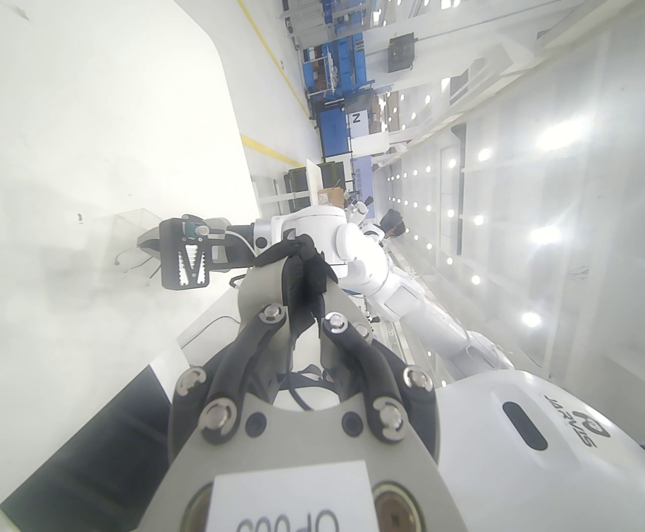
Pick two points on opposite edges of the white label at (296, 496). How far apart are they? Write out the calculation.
Physical size ≈ 3.4 cm
Endpoints: (212, 496), (372, 496)
Apparent size = 372 - 212 = 160 px
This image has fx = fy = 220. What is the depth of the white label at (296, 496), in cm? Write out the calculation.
Depth = focal length × physical size / apparent size = 220 × 3.4 / 160 = 4.7 cm
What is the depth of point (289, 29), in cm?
401.3
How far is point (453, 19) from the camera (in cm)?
403.1
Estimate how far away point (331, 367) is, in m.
0.090
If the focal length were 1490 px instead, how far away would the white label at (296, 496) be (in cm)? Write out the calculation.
Depth = focal length × physical size / apparent size = 1490 × 3.4 / 160 = 31.7 cm
